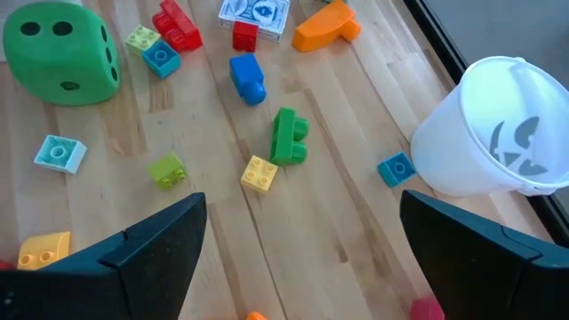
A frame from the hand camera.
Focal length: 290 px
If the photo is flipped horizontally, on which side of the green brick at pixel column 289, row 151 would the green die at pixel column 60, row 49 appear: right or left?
right
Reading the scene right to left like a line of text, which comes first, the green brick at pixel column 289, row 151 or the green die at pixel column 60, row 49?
the green brick
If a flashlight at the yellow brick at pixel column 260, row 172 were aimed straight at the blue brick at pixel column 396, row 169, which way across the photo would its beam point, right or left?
right
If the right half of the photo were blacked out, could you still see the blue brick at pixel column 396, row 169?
no
